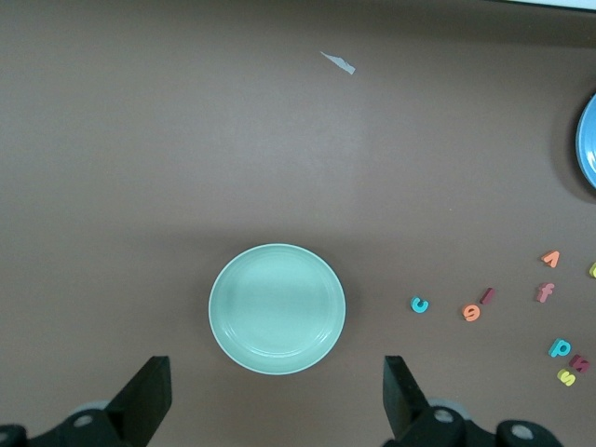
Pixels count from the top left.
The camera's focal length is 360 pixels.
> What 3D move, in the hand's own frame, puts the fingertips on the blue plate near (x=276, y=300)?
left by 2.7 centimeters / down by 7.9 centimeters / forward by 37.0 centimeters
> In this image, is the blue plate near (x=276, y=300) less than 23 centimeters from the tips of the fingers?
no
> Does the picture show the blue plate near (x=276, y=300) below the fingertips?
no
